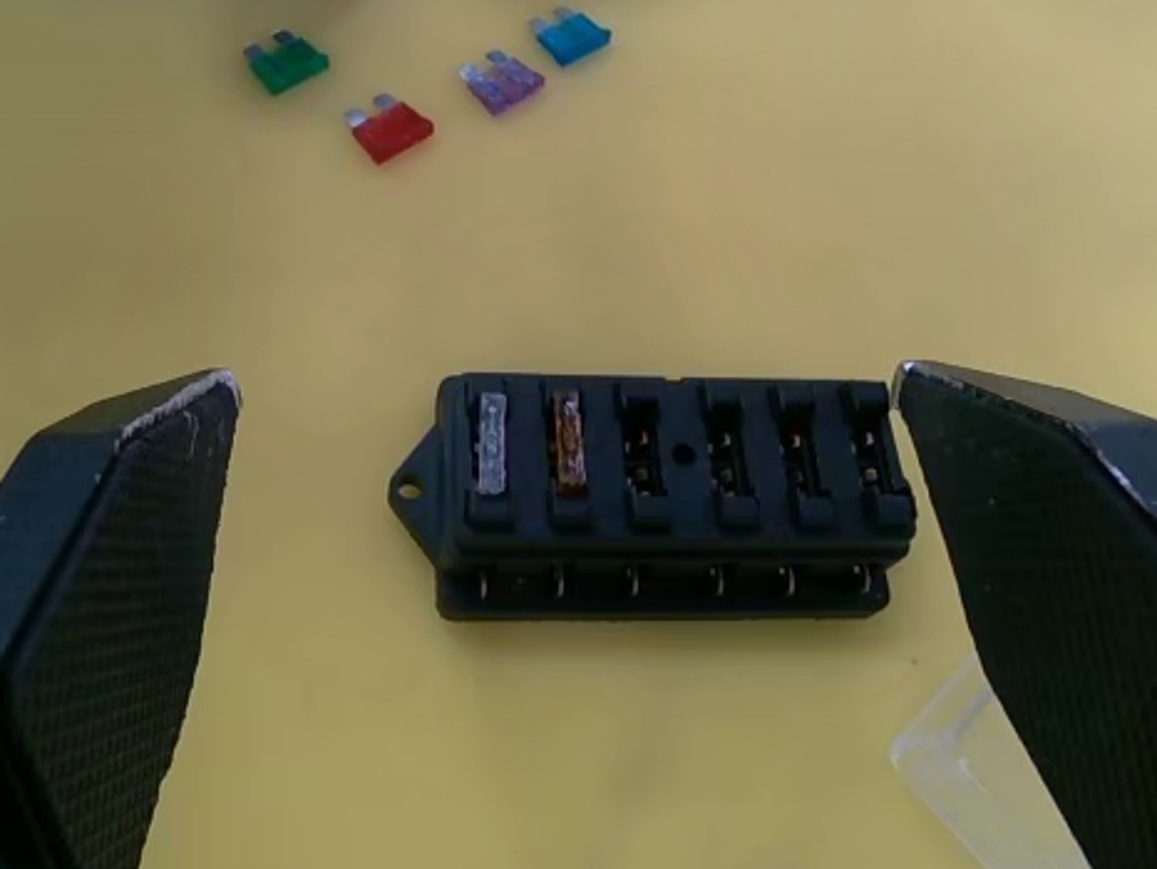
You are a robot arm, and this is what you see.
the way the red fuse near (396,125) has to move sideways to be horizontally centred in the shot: right.
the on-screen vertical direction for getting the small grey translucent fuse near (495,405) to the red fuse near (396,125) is up
